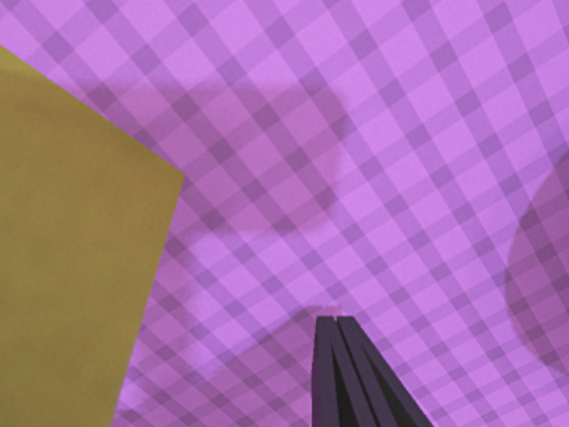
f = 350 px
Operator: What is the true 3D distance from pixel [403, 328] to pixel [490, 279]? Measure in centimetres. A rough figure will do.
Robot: Roughly 2 cm in a straight line.
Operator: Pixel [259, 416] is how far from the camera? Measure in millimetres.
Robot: About 103 mm from the camera.
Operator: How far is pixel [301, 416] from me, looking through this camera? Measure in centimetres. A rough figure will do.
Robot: Looks like 11 cm.
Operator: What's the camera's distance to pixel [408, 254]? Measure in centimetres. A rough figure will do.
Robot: About 8 cm.
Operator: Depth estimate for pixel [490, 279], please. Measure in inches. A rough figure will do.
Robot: 4 in from the camera.
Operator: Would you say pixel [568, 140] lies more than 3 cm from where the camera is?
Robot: yes
